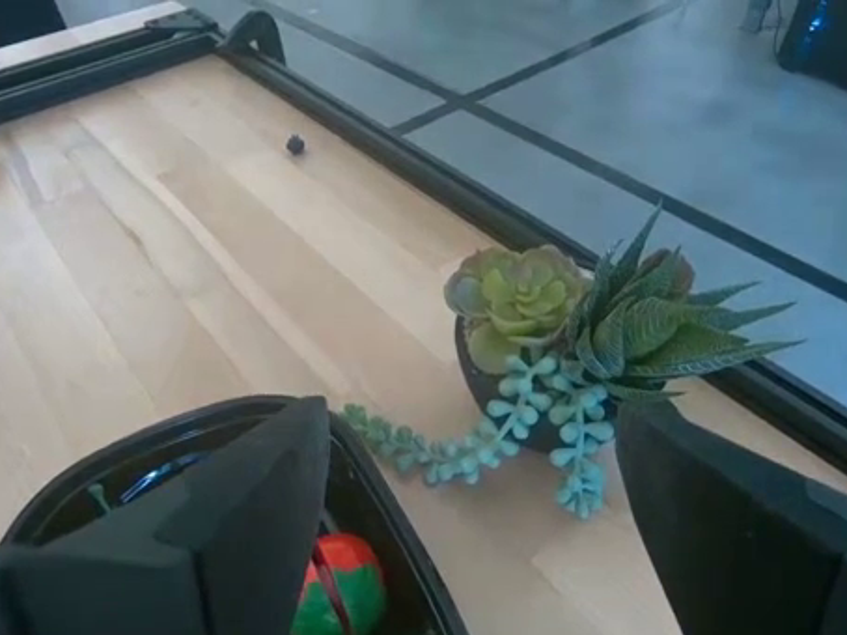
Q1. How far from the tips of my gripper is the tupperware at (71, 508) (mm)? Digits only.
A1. 220

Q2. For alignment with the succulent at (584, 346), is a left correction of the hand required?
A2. no

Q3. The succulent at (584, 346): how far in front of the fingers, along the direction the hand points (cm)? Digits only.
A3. 12.9

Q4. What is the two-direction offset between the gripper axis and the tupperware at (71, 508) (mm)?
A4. 157 left and 102 down

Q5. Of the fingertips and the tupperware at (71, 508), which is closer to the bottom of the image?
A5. the tupperware at (71, 508)

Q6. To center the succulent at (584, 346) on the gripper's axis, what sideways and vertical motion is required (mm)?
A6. 54 right and 34 down

